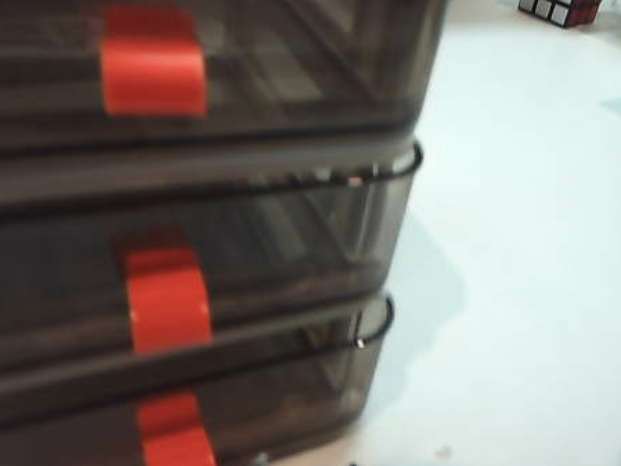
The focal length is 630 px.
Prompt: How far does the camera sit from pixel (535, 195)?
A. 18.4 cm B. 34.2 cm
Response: B.

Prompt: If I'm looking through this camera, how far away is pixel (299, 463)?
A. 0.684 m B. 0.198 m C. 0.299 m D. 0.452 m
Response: B.

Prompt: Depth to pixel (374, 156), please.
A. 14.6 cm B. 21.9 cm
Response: A.

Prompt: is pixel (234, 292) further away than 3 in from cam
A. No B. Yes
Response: B.

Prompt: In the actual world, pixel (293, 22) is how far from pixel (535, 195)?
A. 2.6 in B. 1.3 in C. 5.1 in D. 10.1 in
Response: D.

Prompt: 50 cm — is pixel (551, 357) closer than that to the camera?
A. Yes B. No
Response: A.

